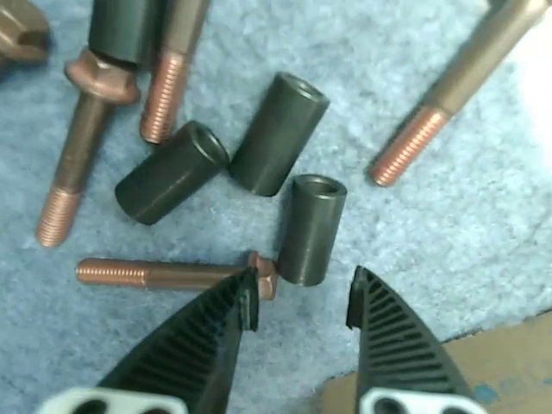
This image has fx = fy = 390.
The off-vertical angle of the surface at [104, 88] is 66 degrees.
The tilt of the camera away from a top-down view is 25 degrees.
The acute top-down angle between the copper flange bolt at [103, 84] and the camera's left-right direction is 63 degrees.
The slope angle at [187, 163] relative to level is 11 degrees.
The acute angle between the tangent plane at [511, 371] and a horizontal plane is 90 degrees.
